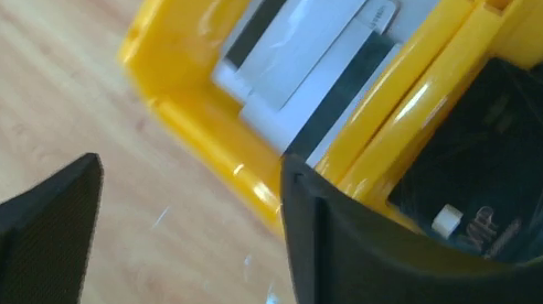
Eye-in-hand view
From the jaws, how far left or right is the tray at 204,136, in centimeters?
Answer: right 0.3 centimeters
How much lateral travel brings the tool tip in line with the black folded pouch at 541,141, in centimeters?
Answer: right 14.6 centimeters
How far ahead of your fingertips is the black folded pouch at 541,141, counting only the way the gripper faces, in centimeters?
Answer: approx. 3.6 centimeters
3.2 centimeters forward along the gripper axis — would that still leave it short of the tray at 204,136? (Y/N)
Answer: Y
